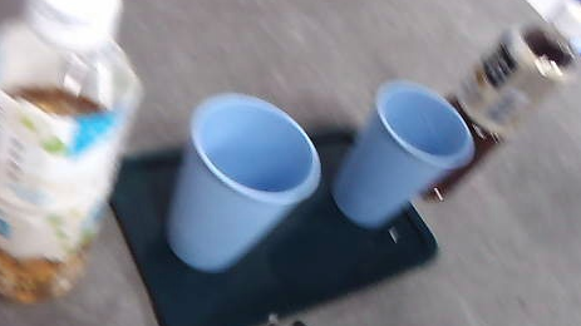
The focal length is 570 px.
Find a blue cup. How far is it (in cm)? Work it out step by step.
Location: (250, 162)
Edge pixels: (167, 229), (290, 118)
Size in the image = sqrt((290 - 167)**2 + (229 - 118)**2) = 166 px
Physical size ~ 11.5 cm
Distance from the camera = focal length * physical size / size in the image = 570 * 11.5 / 166 = 39.5 cm
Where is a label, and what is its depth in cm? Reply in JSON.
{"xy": [44, 166], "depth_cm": 25.3}
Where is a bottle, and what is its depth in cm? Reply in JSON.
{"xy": [58, 89], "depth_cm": 23.4}
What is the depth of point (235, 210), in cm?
34.4
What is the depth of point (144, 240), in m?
0.407
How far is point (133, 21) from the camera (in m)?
0.553
